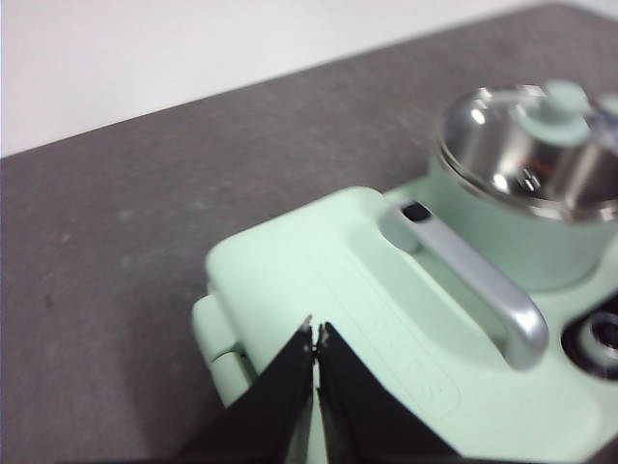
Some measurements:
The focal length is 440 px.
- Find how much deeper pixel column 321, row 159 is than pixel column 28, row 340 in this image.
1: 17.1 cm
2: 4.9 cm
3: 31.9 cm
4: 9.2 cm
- 1
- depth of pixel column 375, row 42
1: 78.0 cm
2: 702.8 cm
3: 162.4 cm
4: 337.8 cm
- 1
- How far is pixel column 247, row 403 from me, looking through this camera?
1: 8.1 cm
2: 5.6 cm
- 1
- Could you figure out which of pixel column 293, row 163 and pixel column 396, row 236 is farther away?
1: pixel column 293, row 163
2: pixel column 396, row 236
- 1
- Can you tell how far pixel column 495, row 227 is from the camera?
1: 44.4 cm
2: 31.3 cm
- 2
